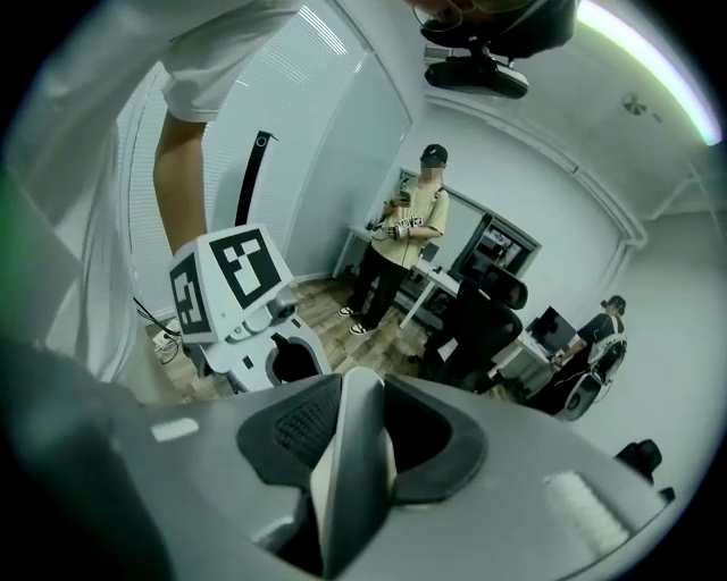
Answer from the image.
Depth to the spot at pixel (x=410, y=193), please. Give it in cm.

The spot at pixel (x=410, y=193) appears at a camera distance of 119.2cm.

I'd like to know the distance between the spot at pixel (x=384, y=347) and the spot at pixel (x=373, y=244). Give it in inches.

The Euclidean distance from the spot at pixel (x=384, y=347) to the spot at pixel (x=373, y=244) measures 39.2in.

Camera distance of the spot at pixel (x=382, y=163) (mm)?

Along the camera's viewing axis, the spot at pixel (x=382, y=163) is 1824mm out.

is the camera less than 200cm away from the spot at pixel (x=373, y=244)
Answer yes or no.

Yes

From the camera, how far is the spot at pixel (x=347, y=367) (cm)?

The depth of the spot at pixel (x=347, y=367) is 128.3cm.

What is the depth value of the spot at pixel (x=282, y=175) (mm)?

The spot at pixel (x=282, y=175) lies at roughly 1037mm from the camera.

